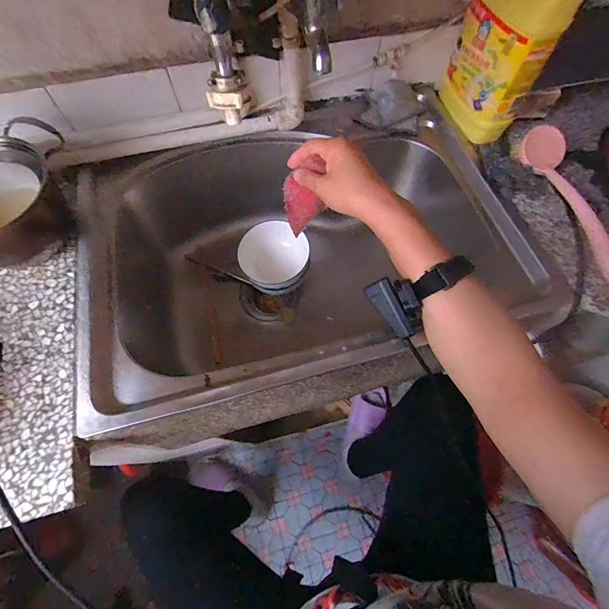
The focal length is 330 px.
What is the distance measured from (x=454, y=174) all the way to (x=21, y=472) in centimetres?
65.4

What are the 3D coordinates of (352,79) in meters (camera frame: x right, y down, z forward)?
(0.075, -0.353, 0.525)

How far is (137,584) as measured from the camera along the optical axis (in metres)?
0.530

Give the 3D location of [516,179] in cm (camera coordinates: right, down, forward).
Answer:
(30.0, -17.7, 47.3)

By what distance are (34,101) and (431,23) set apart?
544 millimetres

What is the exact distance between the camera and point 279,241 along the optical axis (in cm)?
58.5

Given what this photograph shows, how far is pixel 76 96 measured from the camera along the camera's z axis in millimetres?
442

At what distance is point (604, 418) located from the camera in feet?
2.655

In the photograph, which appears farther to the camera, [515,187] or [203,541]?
[203,541]

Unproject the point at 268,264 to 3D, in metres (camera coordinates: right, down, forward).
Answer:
(-0.064, -0.071, 0.598)

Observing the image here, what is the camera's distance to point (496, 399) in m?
0.322

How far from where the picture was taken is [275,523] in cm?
97.7

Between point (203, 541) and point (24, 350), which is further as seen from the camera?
point (203, 541)

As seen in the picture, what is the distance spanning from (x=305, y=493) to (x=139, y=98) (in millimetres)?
1046

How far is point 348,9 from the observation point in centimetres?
44.8

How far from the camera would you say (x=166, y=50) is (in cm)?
43.0

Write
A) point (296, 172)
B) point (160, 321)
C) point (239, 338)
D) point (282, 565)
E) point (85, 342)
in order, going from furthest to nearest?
point (282, 565) > point (239, 338) > point (160, 321) > point (296, 172) > point (85, 342)

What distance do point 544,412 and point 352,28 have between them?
53.0 centimetres

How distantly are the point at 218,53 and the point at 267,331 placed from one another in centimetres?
41.2

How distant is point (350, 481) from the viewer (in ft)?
3.298

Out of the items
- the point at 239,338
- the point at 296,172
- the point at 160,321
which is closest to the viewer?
the point at 296,172

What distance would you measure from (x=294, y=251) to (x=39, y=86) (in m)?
0.399
